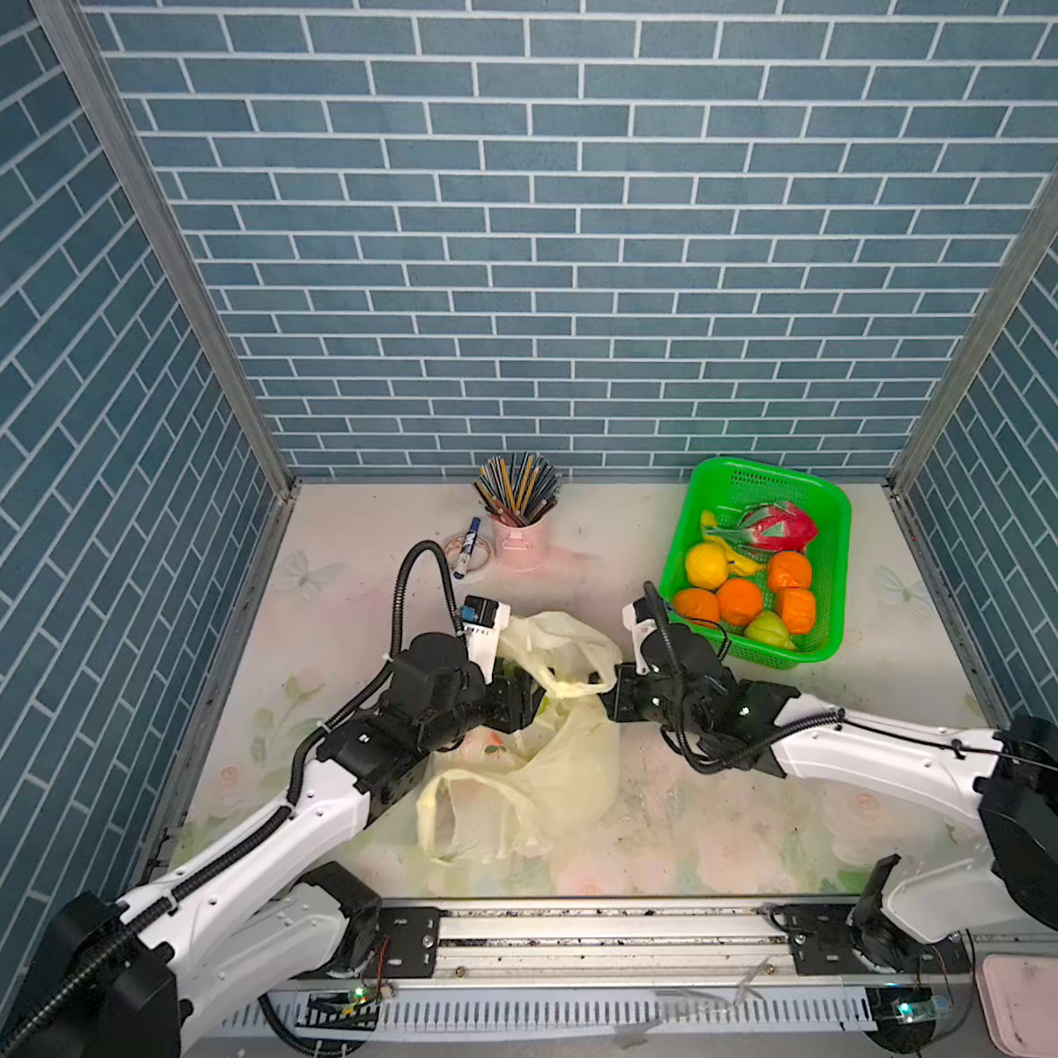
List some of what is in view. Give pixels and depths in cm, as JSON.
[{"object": "red dragon fruit", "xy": [772, 526], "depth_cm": 106.5}, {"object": "bundle of coloured pencils", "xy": [519, 490], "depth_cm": 105.6}]
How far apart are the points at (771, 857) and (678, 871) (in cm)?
12.0
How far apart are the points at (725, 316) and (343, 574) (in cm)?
75.1
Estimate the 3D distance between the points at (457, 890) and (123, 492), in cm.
65.0
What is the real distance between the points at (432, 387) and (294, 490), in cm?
36.0
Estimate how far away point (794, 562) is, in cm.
105.2
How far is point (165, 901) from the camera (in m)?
0.43
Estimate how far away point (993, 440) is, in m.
1.01
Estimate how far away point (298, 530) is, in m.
1.16
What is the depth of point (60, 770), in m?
0.72
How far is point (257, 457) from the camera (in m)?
1.19
